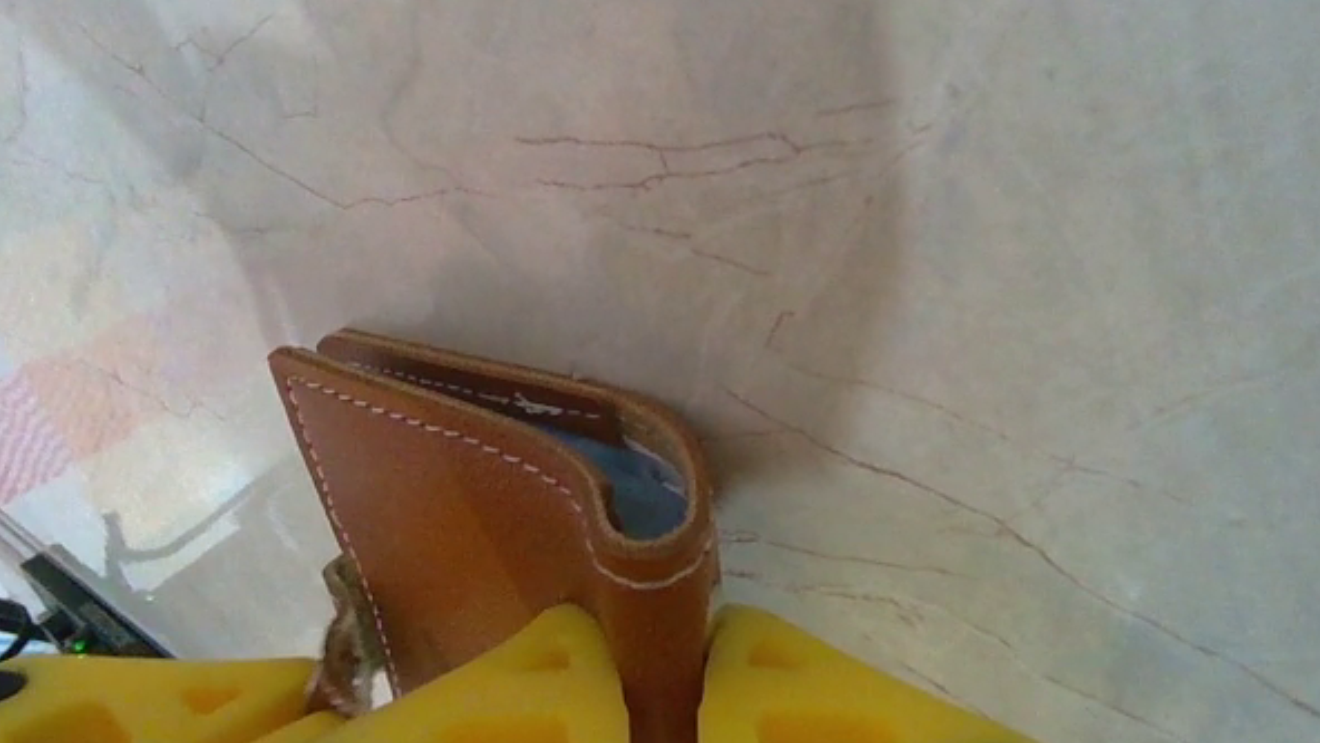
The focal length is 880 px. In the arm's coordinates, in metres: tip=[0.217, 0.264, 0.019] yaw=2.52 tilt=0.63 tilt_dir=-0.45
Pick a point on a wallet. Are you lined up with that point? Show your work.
Wallet: pixel (493, 494)
Going straight down, the gripper lands at: (723, 589)
Offset right in the picture: about -0.019 m
Offset up in the picture: about 0.017 m
Picture right, in the arm's axes = (cos(yaw), sin(yaw)) = (cos(2.52), sin(2.52)) = (-0.813, 0.582)
Picture up, in the arm's axes = (-sin(yaw), cos(yaw)) = (-0.582, -0.813)
Move = offset right * picture right + offset up * picture up = -0.019 * (-0.813, 0.582) + 0.017 * (-0.582, -0.813) = (0.006, -0.025) m
New position = tip + move = (0.217, 0.264) + (0.006, -0.025) = (0.223, 0.239) m
Length of the move = sqrt(0.006^2 + (-0.025)^2) = 0.026 m
Lined up (within 0.02 m)? 0.026 >= 0.02, so no
